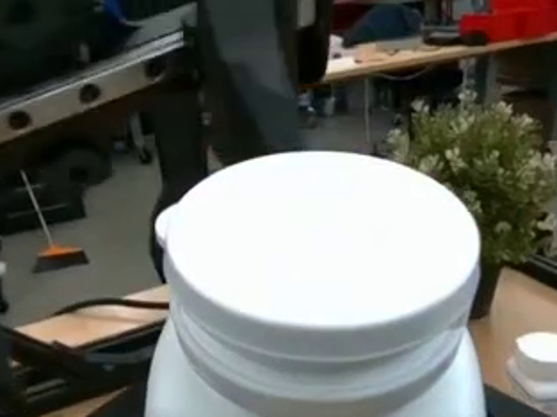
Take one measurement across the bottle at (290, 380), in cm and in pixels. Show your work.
Physical size ≈ 4.4 cm
Opposite edges: (150, 379), (481, 382)
Size in pixels = √((481 − 150)² + (382 − 379)²) = 331 px
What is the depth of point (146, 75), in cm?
16.6
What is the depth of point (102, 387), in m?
0.56
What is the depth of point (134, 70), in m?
0.16
